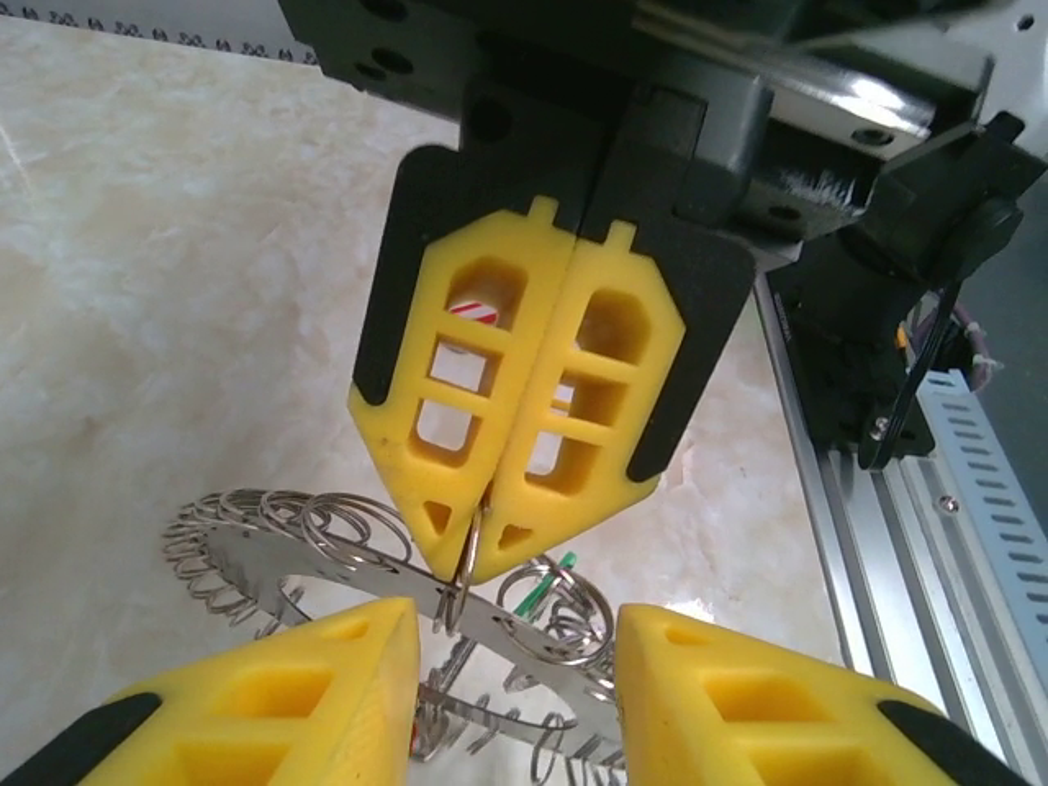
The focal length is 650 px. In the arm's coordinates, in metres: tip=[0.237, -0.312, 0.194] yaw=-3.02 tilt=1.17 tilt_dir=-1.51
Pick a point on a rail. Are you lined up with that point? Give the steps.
Rail: at (919, 542)
Going straight down, the gripper lands: below the image
Offset right in the image ≈ 0.230 m
Offset up in the image ≈ 0.122 m
Image right, in the arm's axes = (cos(yaw), sin(yaw)) = (cos(-3.02), sin(-3.02)) = (-0.993, -0.121)
Image up, in the arm's axes = (-sin(yaw), cos(yaw)) = (0.121, -0.993)
Move = offset right * image right + offset up * image up = 0.230 * (-0.993, -0.121) + 0.122 * (0.121, -0.993) = (-0.214, -0.149) m
Target = tip + move = (0.237, -0.312) + (-0.214, -0.149) = (0.023, -0.461) m
Distance to move = sqrt((-0.214)^2 + (-0.149)^2) = 0.261 m
Lined up (within 0.02 m)? 0.261 >= 0.02, so no
